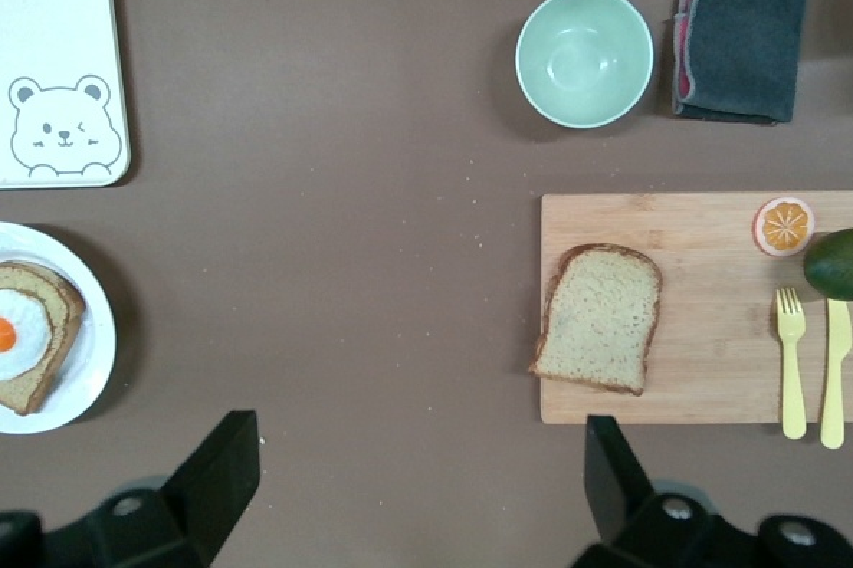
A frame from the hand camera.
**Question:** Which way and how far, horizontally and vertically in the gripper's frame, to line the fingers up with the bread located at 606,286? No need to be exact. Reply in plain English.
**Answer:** To center the bread located at 606,286 on the tool axis, the gripper moves 15 centimetres to the right and 4 centimetres down.

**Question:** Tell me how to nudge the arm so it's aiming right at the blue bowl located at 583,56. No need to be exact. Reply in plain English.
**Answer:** Move 13 centimetres to the right and 17 centimetres up to align with the blue bowl located at 583,56.

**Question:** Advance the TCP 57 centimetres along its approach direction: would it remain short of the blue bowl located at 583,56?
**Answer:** No

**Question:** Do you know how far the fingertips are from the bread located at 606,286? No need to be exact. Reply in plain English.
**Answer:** Around 40 centimetres, I'd say.

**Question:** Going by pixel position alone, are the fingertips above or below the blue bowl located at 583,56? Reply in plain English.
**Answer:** The fingertips appear below the blue bowl located at 583,56 in the picture.

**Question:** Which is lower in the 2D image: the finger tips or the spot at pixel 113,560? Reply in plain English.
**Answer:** In the 2D image, the spot at pixel 113,560 appears lower than the finger tips.

